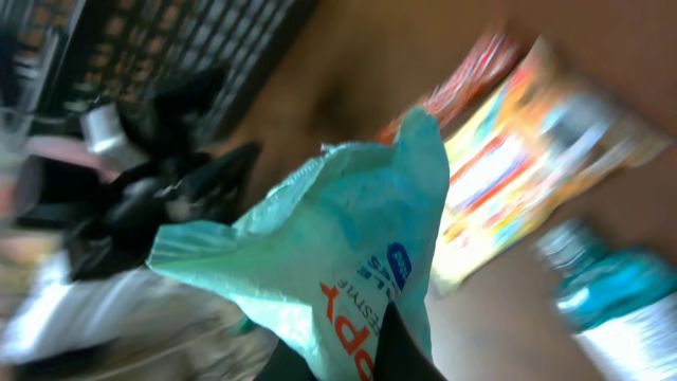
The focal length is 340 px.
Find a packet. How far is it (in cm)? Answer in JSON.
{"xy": [548, 137], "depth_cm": 29.5}
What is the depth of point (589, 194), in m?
0.312
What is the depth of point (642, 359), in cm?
25.4
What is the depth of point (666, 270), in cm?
27.6
